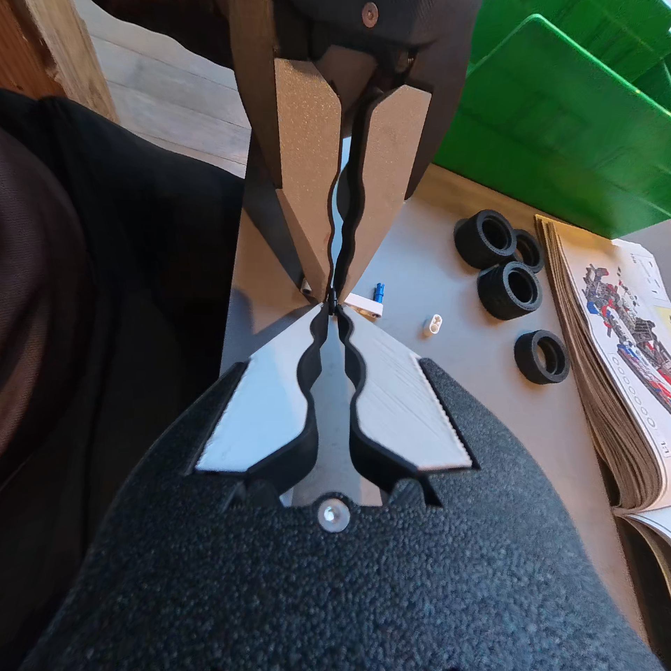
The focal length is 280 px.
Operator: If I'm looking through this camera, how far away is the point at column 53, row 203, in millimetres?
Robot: approximately 186 millimetres
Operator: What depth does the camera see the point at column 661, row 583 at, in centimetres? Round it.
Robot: approximately 21 centimetres
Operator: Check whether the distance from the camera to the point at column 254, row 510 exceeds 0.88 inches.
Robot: yep
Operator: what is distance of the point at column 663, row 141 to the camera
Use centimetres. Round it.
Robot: approximately 21 centimetres
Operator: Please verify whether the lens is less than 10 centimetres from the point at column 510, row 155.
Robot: nope
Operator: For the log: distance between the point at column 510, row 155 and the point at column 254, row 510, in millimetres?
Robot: approximately 302 millimetres
